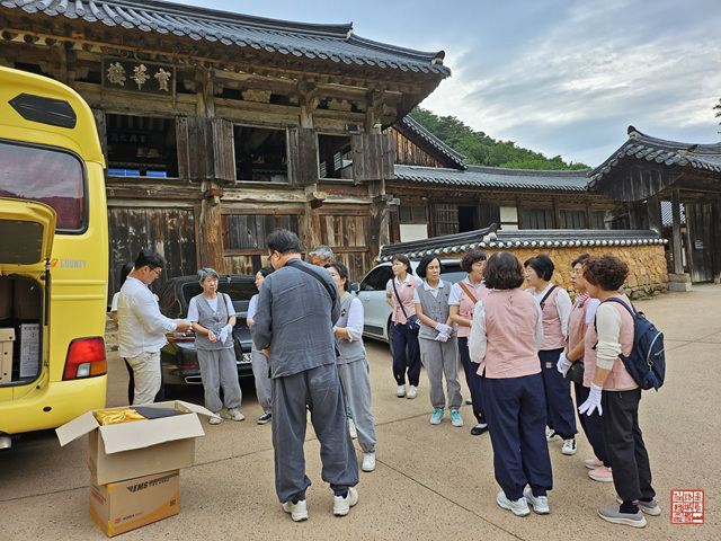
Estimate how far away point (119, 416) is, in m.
2.779
